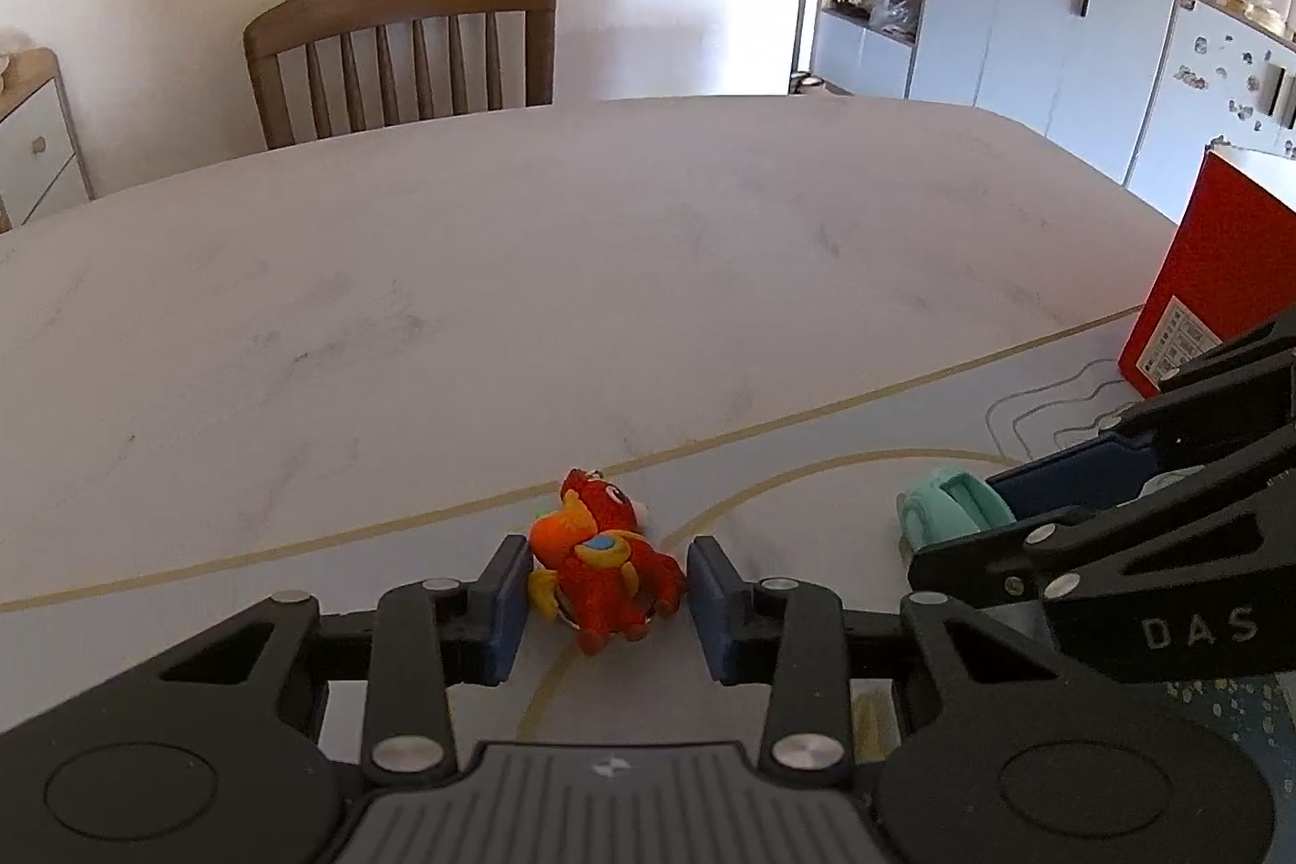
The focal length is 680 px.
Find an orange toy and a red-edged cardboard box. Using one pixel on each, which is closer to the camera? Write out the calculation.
Orange toy: pixel (593, 553), depth ≈ 14.2 cm
Red-edged cardboard box: pixel (1190, 314), depth ≈ 19.8 cm
Compare the depths: 14.2 < 19.8
Closer: orange toy
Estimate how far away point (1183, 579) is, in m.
0.07
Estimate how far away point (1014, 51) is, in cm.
176.9
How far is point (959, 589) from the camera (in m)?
0.14
